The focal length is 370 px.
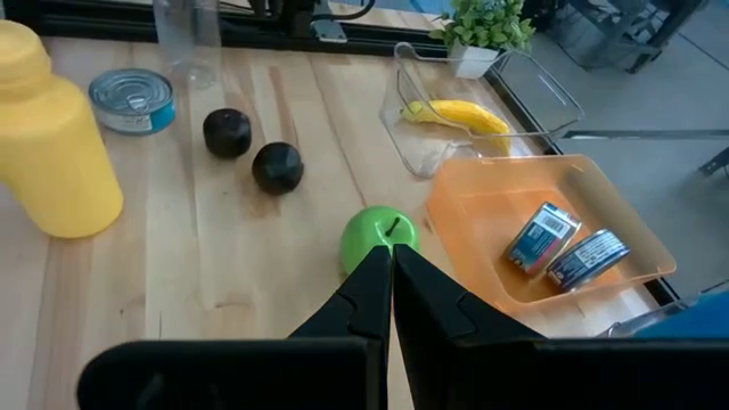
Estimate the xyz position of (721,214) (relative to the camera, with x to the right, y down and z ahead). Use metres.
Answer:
(2.111, 0.077, 2.161)

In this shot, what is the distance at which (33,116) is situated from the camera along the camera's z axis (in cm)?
24.7

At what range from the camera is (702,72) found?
353.1cm

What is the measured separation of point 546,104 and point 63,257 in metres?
0.656

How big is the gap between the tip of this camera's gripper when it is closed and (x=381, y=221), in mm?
247

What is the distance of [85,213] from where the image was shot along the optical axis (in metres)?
0.322

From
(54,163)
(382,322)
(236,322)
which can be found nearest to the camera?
(382,322)

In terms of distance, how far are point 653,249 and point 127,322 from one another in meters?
0.575

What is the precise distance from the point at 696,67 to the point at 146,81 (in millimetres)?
4855

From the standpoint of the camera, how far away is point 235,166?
1.437 feet

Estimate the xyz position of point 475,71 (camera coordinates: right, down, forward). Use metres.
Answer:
(0.209, -0.242, 0.686)

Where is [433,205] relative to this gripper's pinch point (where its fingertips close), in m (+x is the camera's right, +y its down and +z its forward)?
(0.076, -0.014, 0.349)

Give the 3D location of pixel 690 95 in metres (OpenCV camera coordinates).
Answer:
(2.819, -0.914, 3.152)

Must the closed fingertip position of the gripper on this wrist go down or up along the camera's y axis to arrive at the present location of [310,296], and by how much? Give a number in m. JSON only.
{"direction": "down", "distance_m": 0.075}

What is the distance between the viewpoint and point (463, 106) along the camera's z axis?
57.0cm

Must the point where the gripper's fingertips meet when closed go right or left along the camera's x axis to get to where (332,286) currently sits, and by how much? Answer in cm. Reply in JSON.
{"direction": "left", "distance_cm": 4.2}

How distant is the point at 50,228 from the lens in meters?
0.322

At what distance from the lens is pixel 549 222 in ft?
1.301

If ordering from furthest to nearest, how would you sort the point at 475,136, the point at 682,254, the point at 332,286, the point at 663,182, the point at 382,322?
1. the point at 663,182
2. the point at 682,254
3. the point at 475,136
4. the point at 332,286
5. the point at 382,322

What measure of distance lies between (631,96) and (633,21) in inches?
22.40

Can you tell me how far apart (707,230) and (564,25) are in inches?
81.99

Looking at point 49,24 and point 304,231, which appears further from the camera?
point 49,24

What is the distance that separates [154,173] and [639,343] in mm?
450

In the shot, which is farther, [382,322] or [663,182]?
[663,182]

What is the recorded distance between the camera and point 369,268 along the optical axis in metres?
0.087

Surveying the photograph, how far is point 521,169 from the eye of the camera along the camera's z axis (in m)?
0.503

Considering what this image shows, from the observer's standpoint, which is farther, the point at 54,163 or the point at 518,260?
the point at 518,260
